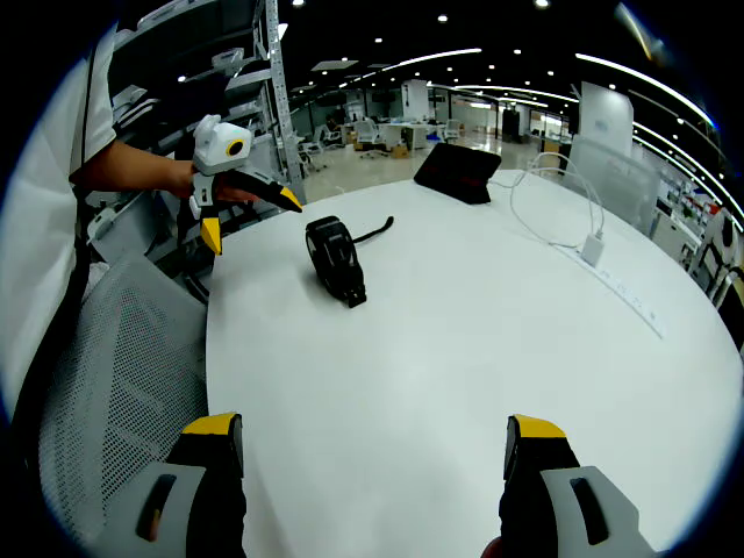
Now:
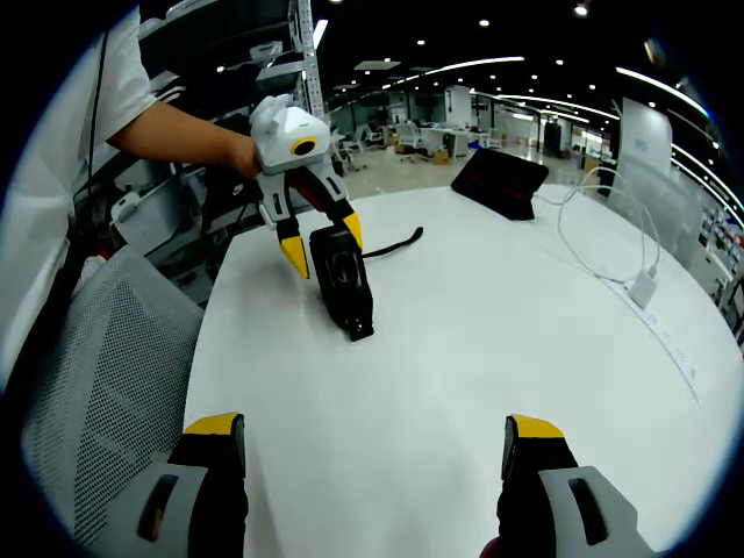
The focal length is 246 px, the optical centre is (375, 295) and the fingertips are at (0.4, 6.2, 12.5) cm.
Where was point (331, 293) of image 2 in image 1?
[330, 272]
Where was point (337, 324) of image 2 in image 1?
[335, 297]
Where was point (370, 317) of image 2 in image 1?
[362, 288]
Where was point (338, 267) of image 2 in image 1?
[336, 248]
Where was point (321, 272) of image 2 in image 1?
[318, 255]
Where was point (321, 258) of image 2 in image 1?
[320, 242]
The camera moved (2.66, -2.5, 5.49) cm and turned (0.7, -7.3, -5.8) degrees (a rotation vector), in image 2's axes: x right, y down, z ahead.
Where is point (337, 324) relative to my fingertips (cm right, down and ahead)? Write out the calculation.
Same point in image 1: (335, 297)
Lens distortion: small
Corrected for the turn = (335, 297) rotated by (-0.7, 7.3, 5.8) degrees = (366, 298)
Shift in x = 366 - 337 = 29 px
Pixels from centre = 366 - 375 = -9 px
Depth = (focal length × move right - pixels from centre × move ahead) / shift = (246 × 2.66 - (-9) × 5.49) / 29 = (654.36 - (-49.41)) / 29 = 703.77 / 29 = 24.3 cm
Right of the camera = (x - centre x) × depth / focal length = (337 - 375) × 24.3 / 246 = -3.8 cm
Down from the camera = (y - centre y) × depth / focal length = (324 - 295) × 24.3 / 246 = 2.9 cm
From the fingertips = (right, down, depth) - fingertips = (-3.8, 2.9, 24.3) - (0.4, 6.2, 12.5) = (-4.2, -3.3, 11.8) cm
If I closed now, would that point be between the fingertips? no
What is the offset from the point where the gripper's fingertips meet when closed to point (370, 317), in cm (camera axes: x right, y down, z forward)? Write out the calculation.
Same point in image 1: (362, 288)
Lens distortion: small
Corrected for the turn = (362, 288) rotated by (-0.7, 7.3, 5.8) degrees = (394, 291)
Shift in y = 291 - 317 = -26 px
Pixels from centre = 291 - 295 = -4 px
Depth = (focal length × move down - pixels from centre × move ahead) / shift = (246 × (-2.5) - (-4) × 5.49) / (-26) = (-615 - (-21.96)) / (-26) = -593.04 / (-26) = 22.8 cm
Right of the camera = (x - centre x) × depth / focal length = (370 - 375) × 22.8 / 246 = -0.5 cm
Down from the camera = (y - centre y) × depth / focal length = (317 - 295) × 22.8 / 246 = 2.0 cm
From the fingertips = (right, down, depth) - fingertips = (-0.5, 2.0, 22.8) - (0.4, 6.2, 12.5) = (-0.9, -4.2, 10.3) cm
If I closed now, would that point be between the fingertips? no
